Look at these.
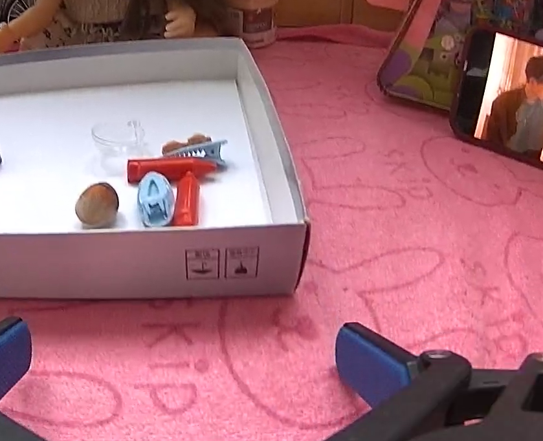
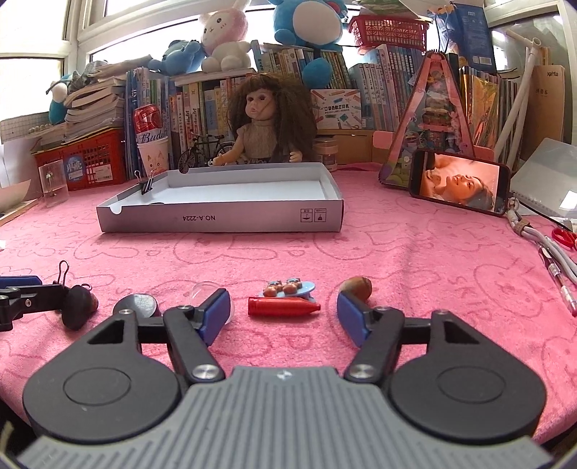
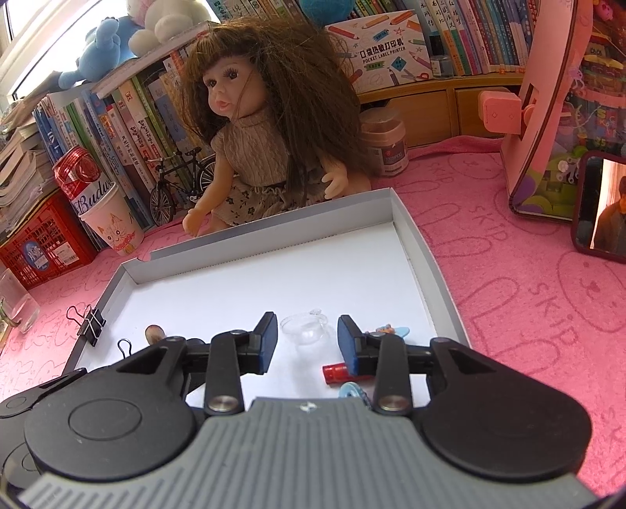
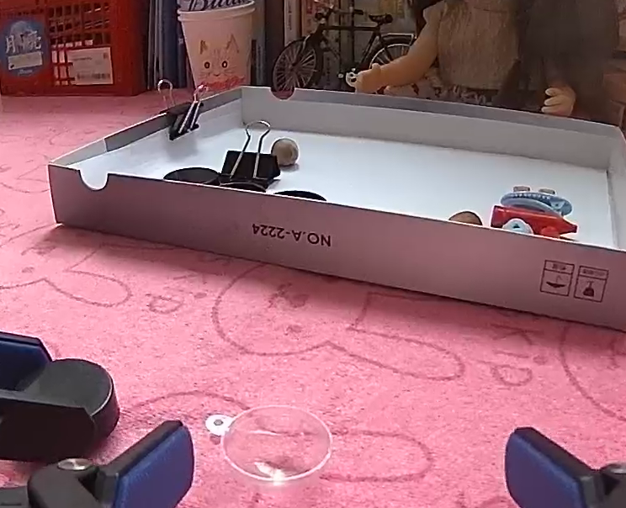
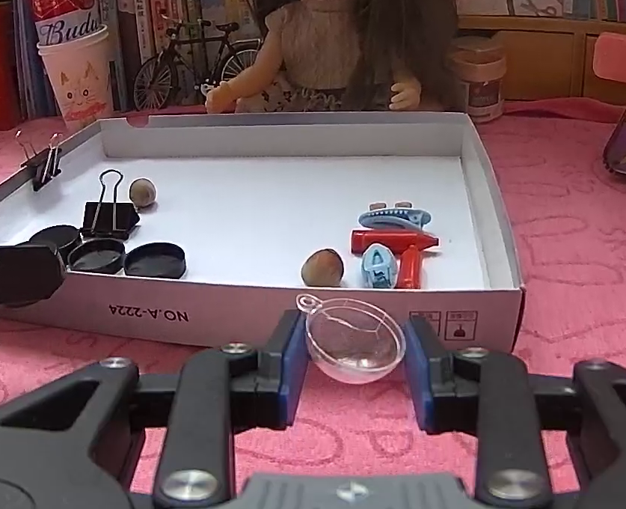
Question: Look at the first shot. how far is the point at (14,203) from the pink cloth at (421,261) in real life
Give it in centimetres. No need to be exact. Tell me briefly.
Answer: Close to 20 centimetres.

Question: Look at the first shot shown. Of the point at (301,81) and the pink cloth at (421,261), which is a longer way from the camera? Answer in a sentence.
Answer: I think the point at (301,81).

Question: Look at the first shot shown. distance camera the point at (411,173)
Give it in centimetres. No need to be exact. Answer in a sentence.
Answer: The point at (411,173) sits about 27 centimetres away.

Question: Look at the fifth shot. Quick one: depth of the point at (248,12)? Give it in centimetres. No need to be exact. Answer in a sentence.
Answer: It's roughly 54 centimetres from the lens.

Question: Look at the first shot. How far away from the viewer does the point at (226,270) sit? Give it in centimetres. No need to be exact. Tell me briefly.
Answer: 18 centimetres from the camera.

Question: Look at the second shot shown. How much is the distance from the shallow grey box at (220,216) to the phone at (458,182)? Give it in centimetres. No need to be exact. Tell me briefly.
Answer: Roughly 35 centimetres in a straight line.

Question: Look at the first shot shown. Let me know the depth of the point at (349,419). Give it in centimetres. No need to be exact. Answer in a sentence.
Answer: I'd say 15 centimetres.

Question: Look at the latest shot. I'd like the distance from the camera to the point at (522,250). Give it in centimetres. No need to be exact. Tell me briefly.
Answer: 29 centimetres.

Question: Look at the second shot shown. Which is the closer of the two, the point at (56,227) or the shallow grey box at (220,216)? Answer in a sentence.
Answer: The shallow grey box at (220,216) is closer to the camera.

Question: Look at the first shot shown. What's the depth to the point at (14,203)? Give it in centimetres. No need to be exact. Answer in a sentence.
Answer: The camera is 22 centimetres from the point at (14,203).

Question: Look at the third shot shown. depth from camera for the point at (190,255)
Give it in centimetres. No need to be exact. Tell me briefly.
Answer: 28 centimetres or so.

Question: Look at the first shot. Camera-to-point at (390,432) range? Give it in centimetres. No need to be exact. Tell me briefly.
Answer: 7 centimetres, roughly.

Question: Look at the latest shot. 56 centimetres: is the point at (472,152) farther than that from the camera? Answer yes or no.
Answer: no

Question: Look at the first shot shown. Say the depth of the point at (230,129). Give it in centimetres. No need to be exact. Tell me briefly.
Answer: Looks like 30 centimetres.

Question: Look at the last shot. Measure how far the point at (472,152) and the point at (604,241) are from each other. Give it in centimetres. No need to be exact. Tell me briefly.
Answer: 11 centimetres or so.

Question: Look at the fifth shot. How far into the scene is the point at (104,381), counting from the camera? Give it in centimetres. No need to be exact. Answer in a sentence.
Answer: That's 9 centimetres.

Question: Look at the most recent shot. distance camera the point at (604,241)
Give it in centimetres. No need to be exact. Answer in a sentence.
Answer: I'd estimate 29 centimetres.

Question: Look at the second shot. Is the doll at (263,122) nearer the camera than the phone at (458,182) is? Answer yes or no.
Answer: no

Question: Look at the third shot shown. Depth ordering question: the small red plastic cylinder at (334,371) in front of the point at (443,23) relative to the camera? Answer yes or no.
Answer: yes

